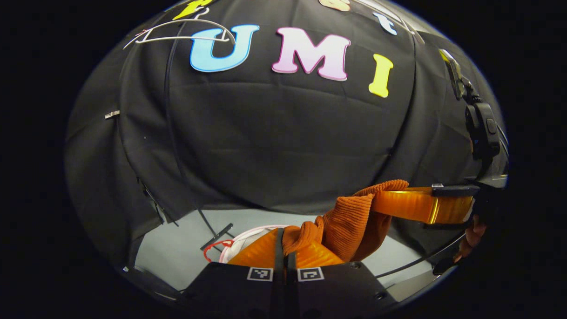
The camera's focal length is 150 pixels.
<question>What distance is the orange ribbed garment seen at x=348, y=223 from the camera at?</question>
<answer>Maybe 12.1 cm.</answer>
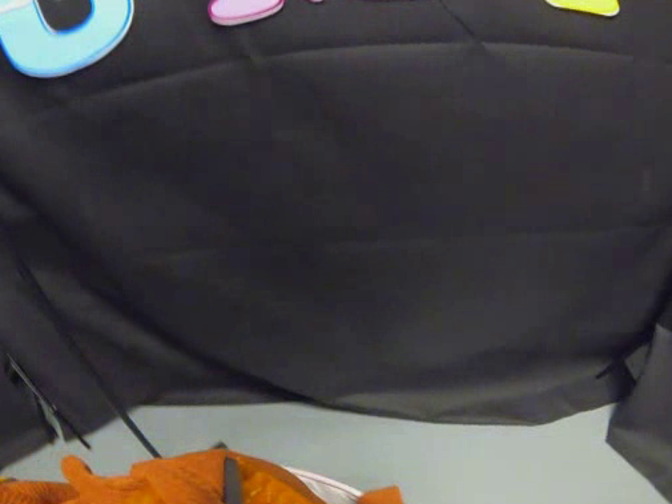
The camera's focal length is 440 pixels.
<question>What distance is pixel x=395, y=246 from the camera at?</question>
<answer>Maybe 69.9 cm.</answer>
